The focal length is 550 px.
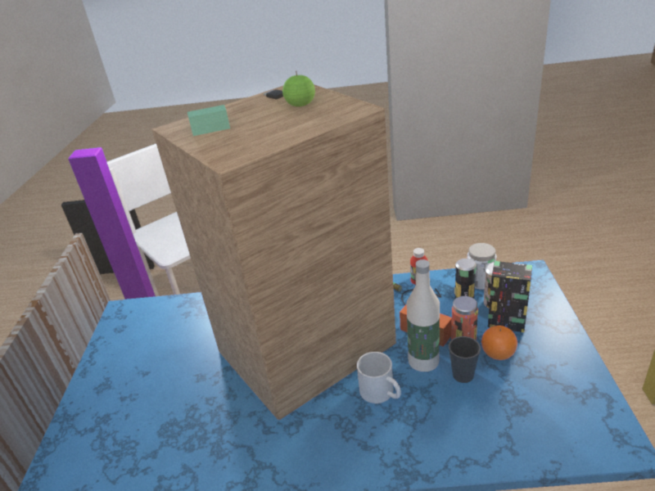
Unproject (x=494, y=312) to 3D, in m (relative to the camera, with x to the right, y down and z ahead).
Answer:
(0.430, 0.171, 1.416)

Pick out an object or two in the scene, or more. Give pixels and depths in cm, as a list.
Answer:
- jar [464,317]: 134.2 cm
- box [509,295]: 137.2 cm
- mug [377,385]: 125.1 cm
- cup [463,365]: 126.4 cm

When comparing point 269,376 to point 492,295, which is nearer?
point 269,376

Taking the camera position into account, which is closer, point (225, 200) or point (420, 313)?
point (225, 200)

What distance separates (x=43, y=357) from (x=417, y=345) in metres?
0.905

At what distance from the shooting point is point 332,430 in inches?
48.67

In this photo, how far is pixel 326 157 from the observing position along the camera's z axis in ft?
3.419

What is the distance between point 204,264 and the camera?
1234 mm

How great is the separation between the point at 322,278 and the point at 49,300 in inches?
28.61

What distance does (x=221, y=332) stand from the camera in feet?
4.492

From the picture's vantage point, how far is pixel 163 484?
1.170 meters

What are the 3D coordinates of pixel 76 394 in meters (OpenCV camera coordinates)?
(-0.642, 0.380, 1.411)

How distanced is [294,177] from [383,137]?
0.219m

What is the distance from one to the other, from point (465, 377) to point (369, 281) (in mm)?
322

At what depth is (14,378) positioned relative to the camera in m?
1.220

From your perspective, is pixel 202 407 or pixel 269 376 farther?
pixel 202 407

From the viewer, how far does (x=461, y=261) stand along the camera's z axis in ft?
4.850

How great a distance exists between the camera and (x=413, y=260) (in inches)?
62.58
